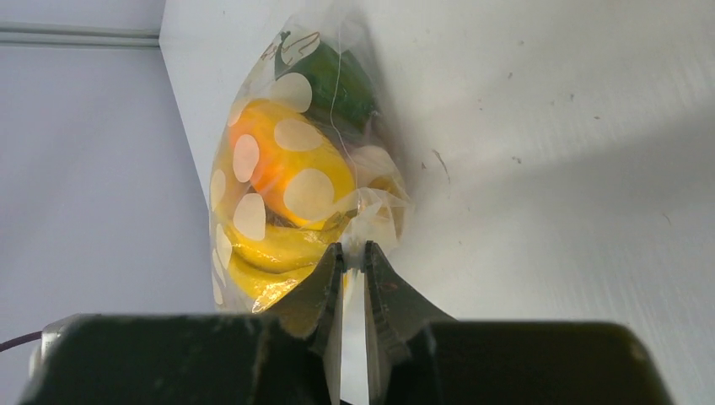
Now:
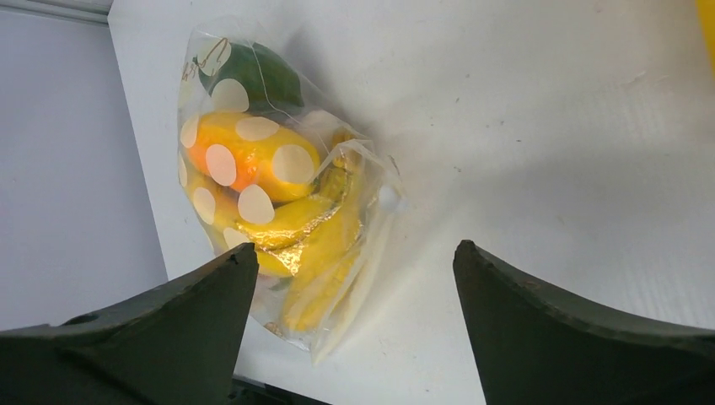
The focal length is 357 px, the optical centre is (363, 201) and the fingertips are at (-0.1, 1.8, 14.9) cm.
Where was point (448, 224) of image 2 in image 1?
[506, 227]
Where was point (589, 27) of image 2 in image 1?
out of view
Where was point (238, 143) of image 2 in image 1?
[270, 143]
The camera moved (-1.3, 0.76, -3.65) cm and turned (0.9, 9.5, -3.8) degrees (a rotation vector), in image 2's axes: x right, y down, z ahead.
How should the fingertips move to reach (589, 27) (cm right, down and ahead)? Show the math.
Match in image 1: out of view, so can't triangulate
Estimated depth ≈ 19.2 cm
Right of the camera = (x − centre x) × depth / focal length = (589 − 363) × 19.2 / 357 = 12.2 cm
Down from the camera = (y − centre y) × depth / focal length = (27 − 201) × 19.2 / 357 = -9.4 cm
Offset = (right, down, depth) − fingertips = (12.2, -9.4, 19.2) − (-0.1, 1.8, 14.9) = (12.3, -11.2, 4.3) cm
Between the fingers? no
